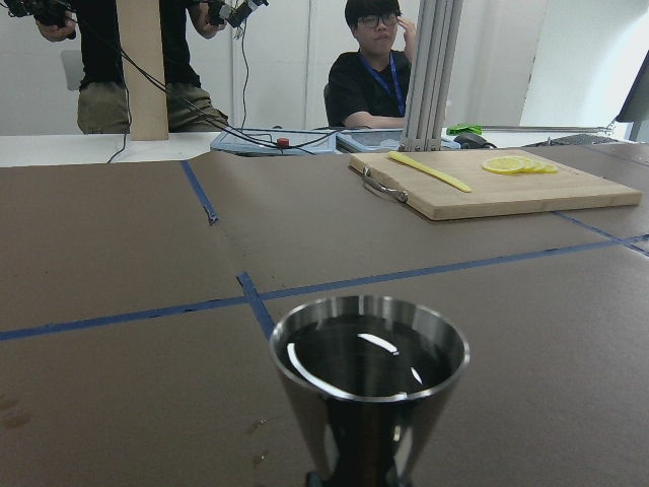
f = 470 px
Input: How much distance separates the camera from the surface at (152, 157)? Give it in millimetres.
Output: About 1072 millimeters
Input: How much distance separates the camera from the surface at (148, 89)? Give it in millimetres.
Output: About 1172 millimeters
Input: How much distance separates the camera from the surface at (32, 423)? Give it in millimetres.
Output: About 235 millimeters
Input: How much distance separates the camera from the surface at (203, 323)? Give it in millimetres.
Output: About 323 millimeters
Input: How much distance separates the camera from the surface at (480, 440)? Give it in millimetres.
Output: About 243 millimeters
